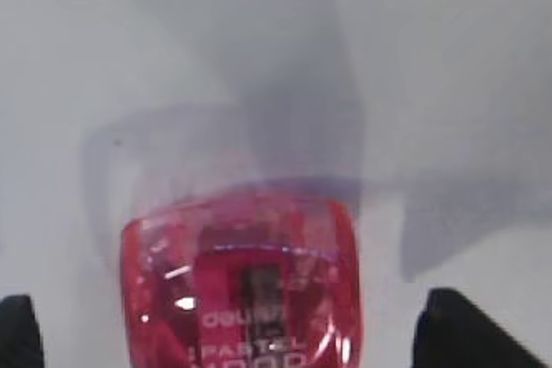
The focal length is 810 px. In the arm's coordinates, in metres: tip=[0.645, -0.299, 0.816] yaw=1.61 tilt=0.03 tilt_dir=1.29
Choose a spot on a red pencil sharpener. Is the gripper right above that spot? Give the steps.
Red pencil sharpener: at (241, 308)
Going straight down, the gripper lands at: (225, 316)
Error right in the image ≈ 0.002 m
Error up in the image ≈ 0.000 m
Image right, in the arm's axes = (cos(yaw), sin(yaw)) = (cos(1.61), sin(1.61)) = (-0.039, 0.999)
Image up, in the arm's axes = (-sin(yaw), cos(yaw)) = (-0.999, -0.039)
Move = error right * image right + error up * image up = 0.002 * (-0.039, 0.999) + 0.000 * (-0.999, -0.039) = (0.000, 0.002) m
Goal = tip + move = (0.645, -0.299) + (0.000, 0.002) = (0.645, -0.297) m
Length of the move = sqrt(0.000^2 + 0.002^2) = 0.002 m
Lined up (within 0.02 m)? 0.002 < 0.02, so yes
